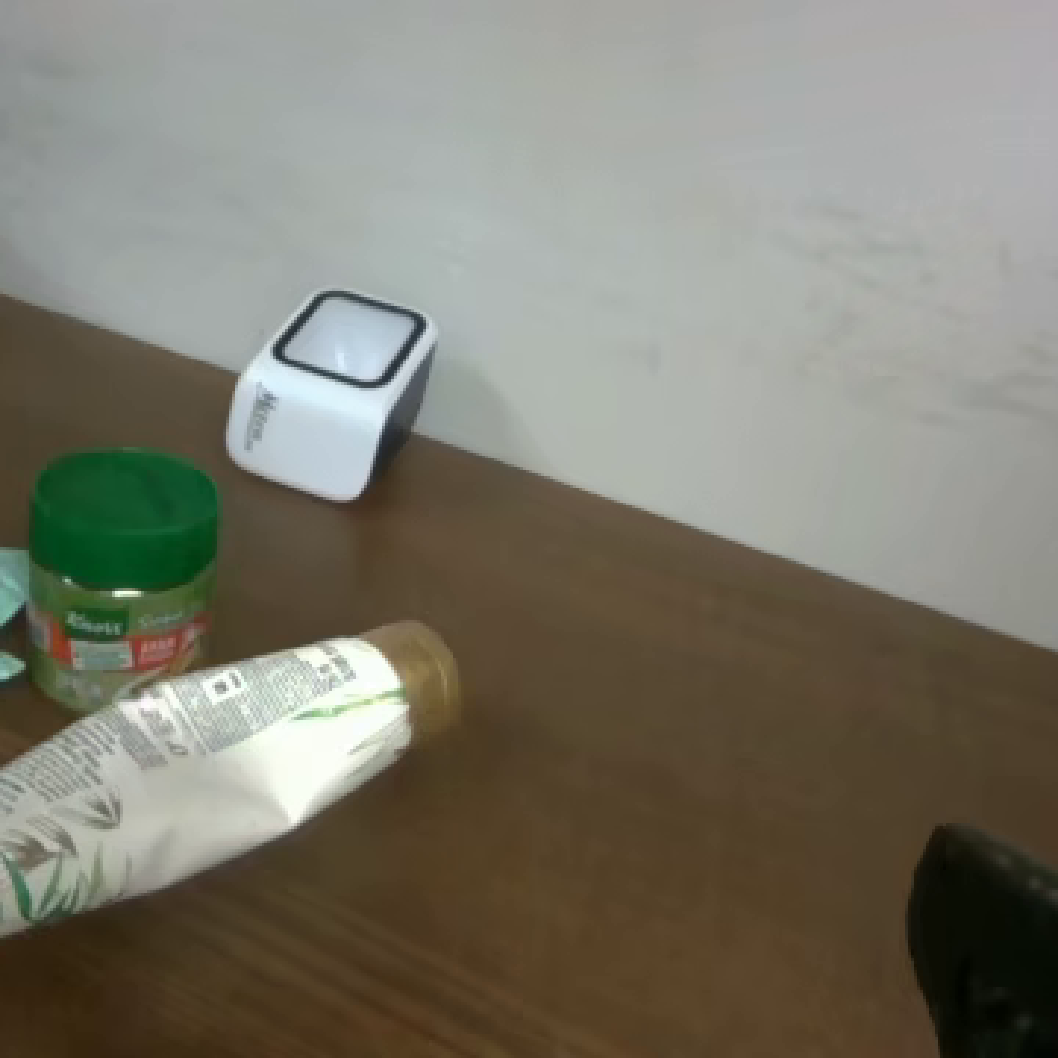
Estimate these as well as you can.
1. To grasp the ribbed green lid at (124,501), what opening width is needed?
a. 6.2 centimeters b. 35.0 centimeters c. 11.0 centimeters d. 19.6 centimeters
a.
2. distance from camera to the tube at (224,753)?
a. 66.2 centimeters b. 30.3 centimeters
b.
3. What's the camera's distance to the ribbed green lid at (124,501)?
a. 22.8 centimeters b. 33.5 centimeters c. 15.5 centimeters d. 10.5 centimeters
b.
